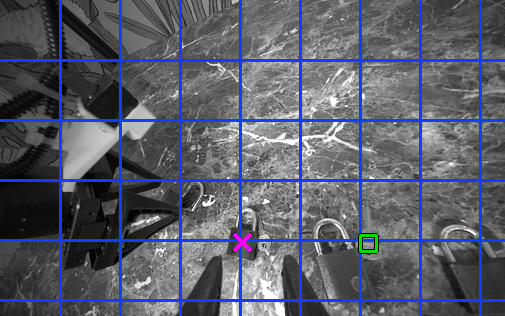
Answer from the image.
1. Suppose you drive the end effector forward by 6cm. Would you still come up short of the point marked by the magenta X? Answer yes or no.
yes
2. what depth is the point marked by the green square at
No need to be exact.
16cm
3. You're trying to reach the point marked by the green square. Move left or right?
right
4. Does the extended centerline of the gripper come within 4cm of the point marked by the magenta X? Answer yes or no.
no
